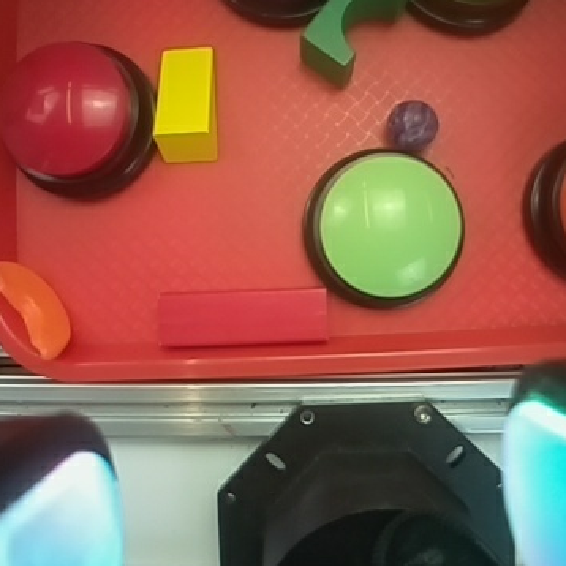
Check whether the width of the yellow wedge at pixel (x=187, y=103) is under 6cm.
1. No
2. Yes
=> 2
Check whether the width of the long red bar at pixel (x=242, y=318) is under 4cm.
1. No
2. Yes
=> 2
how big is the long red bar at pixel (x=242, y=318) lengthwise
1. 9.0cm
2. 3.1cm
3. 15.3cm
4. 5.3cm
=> 1
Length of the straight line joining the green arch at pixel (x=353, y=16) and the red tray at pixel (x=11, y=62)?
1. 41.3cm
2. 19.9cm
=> 2
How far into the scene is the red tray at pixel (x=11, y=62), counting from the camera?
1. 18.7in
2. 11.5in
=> 2
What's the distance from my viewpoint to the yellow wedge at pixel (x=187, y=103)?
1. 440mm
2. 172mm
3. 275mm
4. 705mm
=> 3
